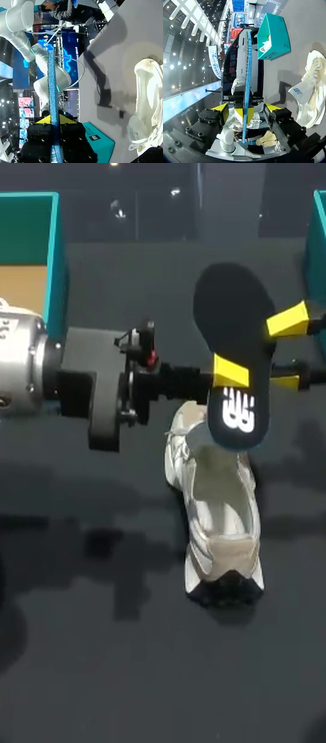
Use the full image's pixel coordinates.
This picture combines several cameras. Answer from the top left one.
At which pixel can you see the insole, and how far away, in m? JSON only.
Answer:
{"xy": [51, 88], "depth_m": 0.085}

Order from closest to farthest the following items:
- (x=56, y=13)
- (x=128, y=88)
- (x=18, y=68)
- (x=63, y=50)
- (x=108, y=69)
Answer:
1. (x=128, y=88)
2. (x=108, y=69)
3. (x=56, y=13)
4. (x=18, y=68)
5. (x=63, y=50)

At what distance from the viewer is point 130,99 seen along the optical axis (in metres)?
0.31

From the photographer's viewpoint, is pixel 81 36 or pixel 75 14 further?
pixel 81 36

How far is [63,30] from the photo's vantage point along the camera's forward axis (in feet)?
7.73

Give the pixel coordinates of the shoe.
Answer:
[148,104]

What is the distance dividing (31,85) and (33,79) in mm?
202

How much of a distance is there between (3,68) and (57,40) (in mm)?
4256

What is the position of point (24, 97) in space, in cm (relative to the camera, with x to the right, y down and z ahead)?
(-424.7, 120.1, 546.5)

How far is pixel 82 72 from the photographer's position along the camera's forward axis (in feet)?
2.70

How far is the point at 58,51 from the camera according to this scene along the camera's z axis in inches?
94.67

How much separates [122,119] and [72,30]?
9.222ft

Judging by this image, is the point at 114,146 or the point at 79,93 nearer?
the point at 114,146

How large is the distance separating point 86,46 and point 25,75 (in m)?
1.90

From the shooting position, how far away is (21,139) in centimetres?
450.0

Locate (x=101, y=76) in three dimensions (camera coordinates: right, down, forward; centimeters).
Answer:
(12.3, -2.7, 51.9)

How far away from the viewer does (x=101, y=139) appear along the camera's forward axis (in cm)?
38.8

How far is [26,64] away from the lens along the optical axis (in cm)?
191.3

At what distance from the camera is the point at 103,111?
493 mm
